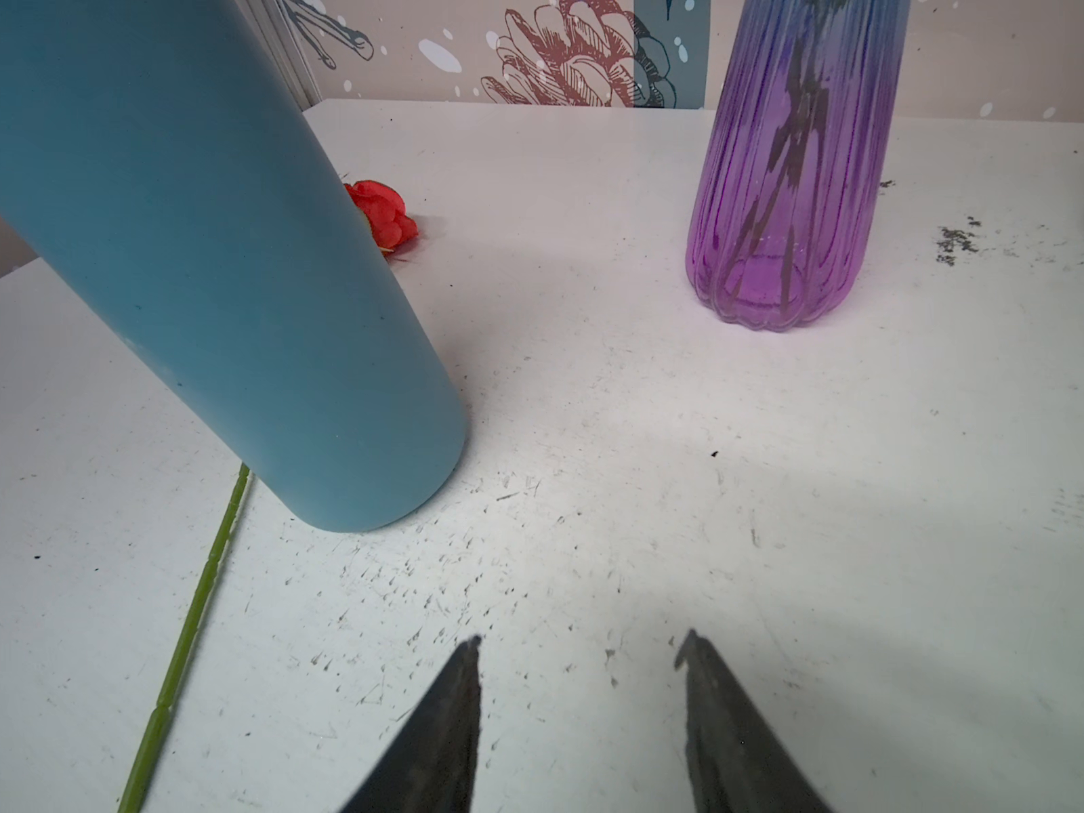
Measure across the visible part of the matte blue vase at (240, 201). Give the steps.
Real size ≈ 8.3 cm
Opposite edges: (108, 325), (312, 134)
Size in pixels = √((312 − 108)² + (325 − 134)²) = 279 px
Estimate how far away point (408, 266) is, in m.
0.386
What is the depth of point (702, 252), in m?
0.280
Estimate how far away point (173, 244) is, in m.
0.126
